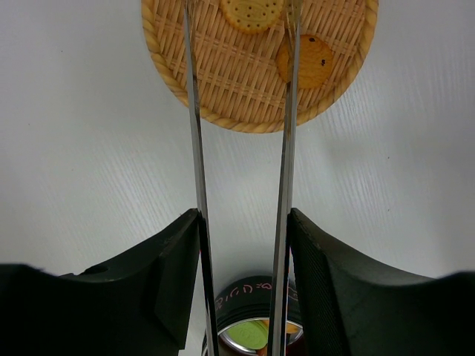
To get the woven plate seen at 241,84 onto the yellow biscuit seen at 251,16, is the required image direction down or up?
up
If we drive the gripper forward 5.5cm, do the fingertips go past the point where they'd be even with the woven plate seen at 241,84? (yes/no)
No
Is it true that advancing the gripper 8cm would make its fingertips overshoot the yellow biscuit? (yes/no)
No
